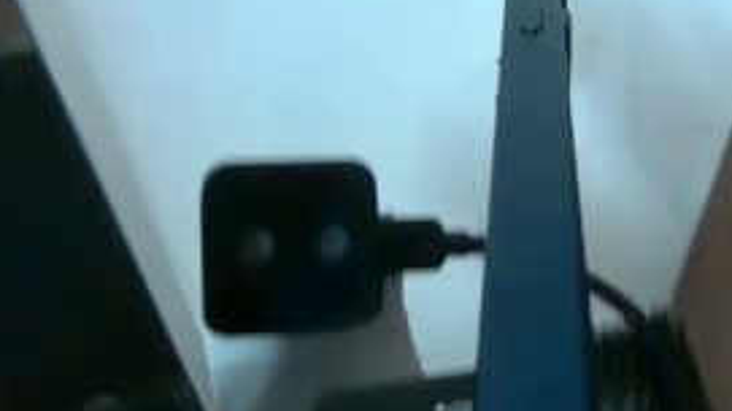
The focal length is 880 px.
**Question:** Find the distance between point 614,50 and the camera. (Unit: m) Answer in JSON.
**Answer:** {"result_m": 0.48}

**Question:** From this vantage point, how far off is point 9,274 in m? Answer in JSON.
**Answer:** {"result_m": 1.49}

**Question:** From the camera's point of view, is point 47,209 more than 0.6 m away? Answer in JSON.
**Answer:** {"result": true}

